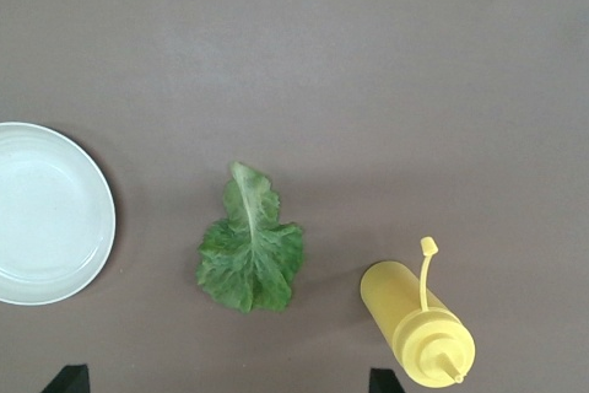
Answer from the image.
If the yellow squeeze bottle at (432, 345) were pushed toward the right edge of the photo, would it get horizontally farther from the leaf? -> yes
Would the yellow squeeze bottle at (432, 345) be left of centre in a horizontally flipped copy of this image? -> yes
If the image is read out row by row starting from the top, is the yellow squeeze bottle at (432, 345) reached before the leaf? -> no
